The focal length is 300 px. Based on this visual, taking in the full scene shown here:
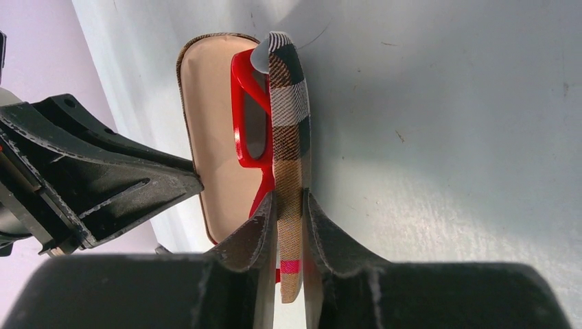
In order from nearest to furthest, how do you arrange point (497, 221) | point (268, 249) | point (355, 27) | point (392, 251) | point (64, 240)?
point (268, 249) → point (497, 221) → point (355, 27) → point (392, 251) → point (64, 240)

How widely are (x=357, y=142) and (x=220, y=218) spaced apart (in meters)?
0.120

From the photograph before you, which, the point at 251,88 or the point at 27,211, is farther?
the point at 27,211

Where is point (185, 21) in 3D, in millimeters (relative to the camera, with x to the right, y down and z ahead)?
(-99, -131, 269)

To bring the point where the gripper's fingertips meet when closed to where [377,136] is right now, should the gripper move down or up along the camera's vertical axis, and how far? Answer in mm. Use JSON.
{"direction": "up", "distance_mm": 31}

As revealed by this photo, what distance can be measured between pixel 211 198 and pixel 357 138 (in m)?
0.115

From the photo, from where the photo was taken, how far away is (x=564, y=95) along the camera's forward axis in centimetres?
9.1

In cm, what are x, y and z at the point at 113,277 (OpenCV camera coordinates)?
(-1.9, 1.2, 3.2)

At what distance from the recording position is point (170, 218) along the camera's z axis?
53.3 centimetres

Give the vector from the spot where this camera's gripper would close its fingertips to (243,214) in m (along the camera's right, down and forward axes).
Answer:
(-0.035, 0.020, 0.068)

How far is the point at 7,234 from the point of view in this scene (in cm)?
20.3

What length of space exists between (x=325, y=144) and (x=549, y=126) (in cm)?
10.4

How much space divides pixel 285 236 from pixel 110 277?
12.4 centimetres

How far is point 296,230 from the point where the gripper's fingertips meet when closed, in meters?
0.017

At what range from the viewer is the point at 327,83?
0.534ft

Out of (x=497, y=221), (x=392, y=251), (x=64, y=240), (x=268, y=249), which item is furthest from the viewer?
(x=64, y=240)

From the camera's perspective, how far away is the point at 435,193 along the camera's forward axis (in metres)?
0.133

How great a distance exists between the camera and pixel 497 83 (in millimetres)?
104

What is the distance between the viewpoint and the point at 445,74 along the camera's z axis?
0.115 metres

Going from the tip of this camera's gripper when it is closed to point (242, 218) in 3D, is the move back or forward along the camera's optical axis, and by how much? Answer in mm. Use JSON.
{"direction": "forward", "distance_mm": 70}

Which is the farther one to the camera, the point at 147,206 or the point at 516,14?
the point at 147,206

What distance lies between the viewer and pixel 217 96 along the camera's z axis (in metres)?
0.179

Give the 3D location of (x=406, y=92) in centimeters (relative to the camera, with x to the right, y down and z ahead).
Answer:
(5.0, -3.2, 13.0)

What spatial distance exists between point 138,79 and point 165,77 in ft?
0.401

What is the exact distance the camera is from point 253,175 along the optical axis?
0.199 meters

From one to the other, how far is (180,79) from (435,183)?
152mm

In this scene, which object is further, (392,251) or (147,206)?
(147,206)
